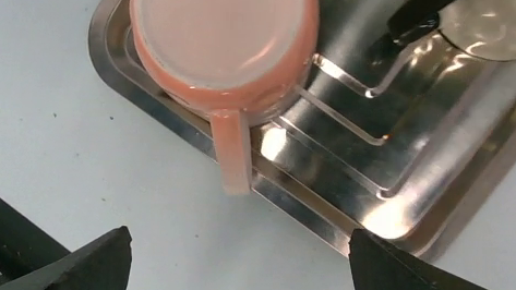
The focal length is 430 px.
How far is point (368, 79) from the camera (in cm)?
25.9
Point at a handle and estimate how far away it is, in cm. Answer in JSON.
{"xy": [229, 123], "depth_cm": 19.3}
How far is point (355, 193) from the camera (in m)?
0.26
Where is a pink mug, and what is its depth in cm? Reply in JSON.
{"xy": [224, 5], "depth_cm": 17.7}
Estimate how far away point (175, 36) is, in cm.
18.0
